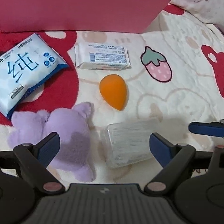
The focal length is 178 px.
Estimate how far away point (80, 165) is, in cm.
19.8
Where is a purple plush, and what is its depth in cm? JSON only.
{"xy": [65, 135], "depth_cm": 19.5}
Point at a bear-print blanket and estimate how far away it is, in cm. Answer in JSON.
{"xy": [184, 94], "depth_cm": 32.8}
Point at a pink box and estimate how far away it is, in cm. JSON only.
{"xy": [77, 4], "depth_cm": 23.5}
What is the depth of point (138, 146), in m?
0.231
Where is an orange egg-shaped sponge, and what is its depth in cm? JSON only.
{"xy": [114, 90], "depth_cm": 24.9}
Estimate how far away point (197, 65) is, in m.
0.379
